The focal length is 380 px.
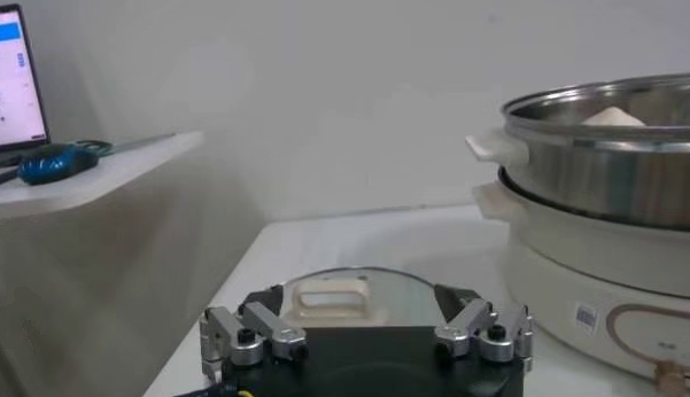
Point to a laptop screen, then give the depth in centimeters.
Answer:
(1, 78), 64.9 centimeters

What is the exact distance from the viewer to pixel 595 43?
62.8cm

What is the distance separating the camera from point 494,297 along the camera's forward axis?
45.7 centimetres

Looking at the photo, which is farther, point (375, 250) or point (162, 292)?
point (162, 292)

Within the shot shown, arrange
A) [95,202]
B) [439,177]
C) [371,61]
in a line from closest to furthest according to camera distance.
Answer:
[371,61], [439,177], [95,202]

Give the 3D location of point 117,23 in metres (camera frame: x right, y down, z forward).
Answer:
(-0.420, -0.323, 0.690)

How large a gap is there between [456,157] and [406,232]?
0.176m

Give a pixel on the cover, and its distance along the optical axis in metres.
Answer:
(342, 301), 0.411 metres

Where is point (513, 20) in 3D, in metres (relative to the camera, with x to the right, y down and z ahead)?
(0.276, -0.292, 0.629)

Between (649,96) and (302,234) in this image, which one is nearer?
(649,96)

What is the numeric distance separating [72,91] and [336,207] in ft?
1.891

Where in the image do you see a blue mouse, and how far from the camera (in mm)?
[55,163], 414 mm

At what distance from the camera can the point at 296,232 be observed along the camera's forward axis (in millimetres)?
732

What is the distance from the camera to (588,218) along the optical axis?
0.299 m

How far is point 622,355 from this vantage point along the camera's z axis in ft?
1.033

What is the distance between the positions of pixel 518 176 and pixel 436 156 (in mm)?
356

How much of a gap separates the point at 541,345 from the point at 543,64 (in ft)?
1.587

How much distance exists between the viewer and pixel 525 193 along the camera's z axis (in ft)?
1.181

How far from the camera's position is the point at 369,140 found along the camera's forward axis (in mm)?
720

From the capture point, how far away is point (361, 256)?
0.600m
